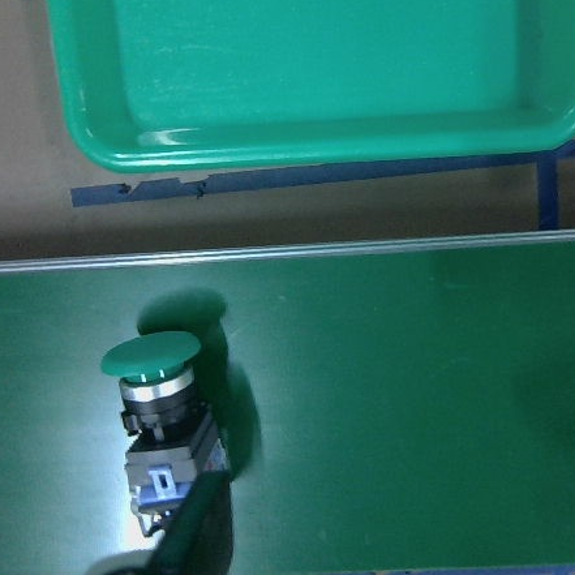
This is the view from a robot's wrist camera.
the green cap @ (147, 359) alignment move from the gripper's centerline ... Left by 10.0 centimeters and up by 1.2 centimeters
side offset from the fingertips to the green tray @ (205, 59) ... Left by 9.3 centimeters
